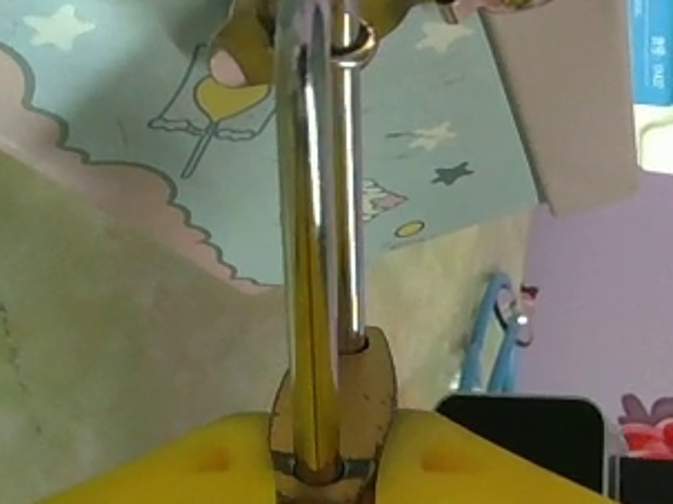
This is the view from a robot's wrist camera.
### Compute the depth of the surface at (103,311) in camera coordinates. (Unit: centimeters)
It's about 20.6 centimeters away.

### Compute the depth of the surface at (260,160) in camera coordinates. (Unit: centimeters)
It's about 11.9 centimeters away.

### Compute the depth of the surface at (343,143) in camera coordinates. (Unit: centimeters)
It's about 8.0 centimeters away.

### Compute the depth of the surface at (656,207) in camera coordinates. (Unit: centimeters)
It's about 79.9 centimeters away.

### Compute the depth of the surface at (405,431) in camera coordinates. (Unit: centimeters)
It's about 8.8 centimeters away.

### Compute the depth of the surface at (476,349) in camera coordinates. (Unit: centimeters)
It's about 55.9 centimeters away.

